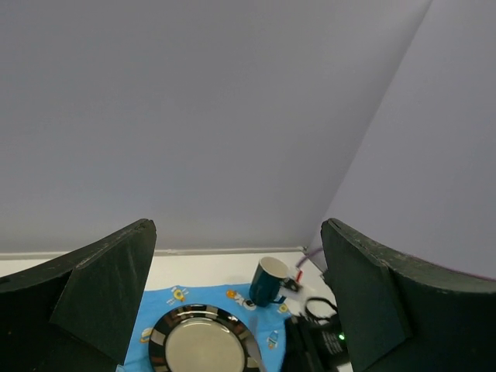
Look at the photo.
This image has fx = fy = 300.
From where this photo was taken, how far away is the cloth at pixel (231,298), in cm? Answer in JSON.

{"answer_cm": 76.1}

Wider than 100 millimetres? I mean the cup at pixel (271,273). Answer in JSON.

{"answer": false}

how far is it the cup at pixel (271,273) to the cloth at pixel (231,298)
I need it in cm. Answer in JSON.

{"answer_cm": 12.5}

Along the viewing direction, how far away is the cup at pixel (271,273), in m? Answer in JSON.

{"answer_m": 0.737}

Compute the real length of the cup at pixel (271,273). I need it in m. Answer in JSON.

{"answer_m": 0.125}

